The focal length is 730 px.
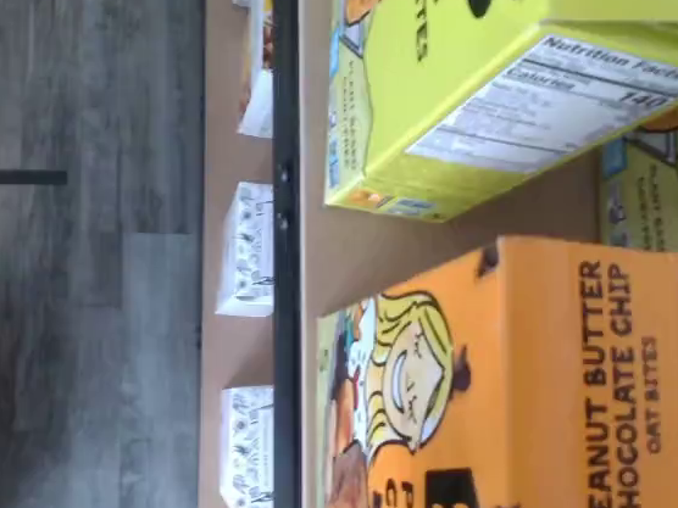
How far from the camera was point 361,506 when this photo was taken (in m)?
0.191

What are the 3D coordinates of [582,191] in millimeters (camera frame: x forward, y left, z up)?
(308, -101, 26)

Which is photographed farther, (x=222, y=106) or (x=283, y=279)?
(x=222, y=106)

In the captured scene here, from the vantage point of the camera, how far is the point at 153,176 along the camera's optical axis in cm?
99.7

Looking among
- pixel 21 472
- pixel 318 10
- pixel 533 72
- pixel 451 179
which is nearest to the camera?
pixel 533 72

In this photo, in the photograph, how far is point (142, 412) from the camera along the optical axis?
3.062ft

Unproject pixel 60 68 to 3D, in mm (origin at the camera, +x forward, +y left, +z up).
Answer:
(995, 373, 247)

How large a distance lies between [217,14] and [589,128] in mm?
877

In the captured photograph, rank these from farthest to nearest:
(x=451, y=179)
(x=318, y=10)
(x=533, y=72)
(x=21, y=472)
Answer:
(x=21, y=472)
(x=318, y=10)
(x=451, y=179)
(x=533, y=72)

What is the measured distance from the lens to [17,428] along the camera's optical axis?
35.33 inches

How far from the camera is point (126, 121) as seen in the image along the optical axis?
1.002m

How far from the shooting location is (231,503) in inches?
28.25

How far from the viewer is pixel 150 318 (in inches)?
37.76

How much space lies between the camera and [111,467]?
91.2 centimetres

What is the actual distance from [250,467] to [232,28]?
578 millimetres

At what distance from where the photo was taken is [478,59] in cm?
16.6

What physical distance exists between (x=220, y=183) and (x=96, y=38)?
0.280 meters

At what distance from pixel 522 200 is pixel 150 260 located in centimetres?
74.8

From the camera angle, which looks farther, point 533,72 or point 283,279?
point 283,279

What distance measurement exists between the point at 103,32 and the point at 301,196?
84.5 cm

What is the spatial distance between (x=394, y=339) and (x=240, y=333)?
0.751 m

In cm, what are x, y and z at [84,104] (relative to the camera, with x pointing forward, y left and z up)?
(99.3, 34.0, 20.0)

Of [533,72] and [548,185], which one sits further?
[548,185]
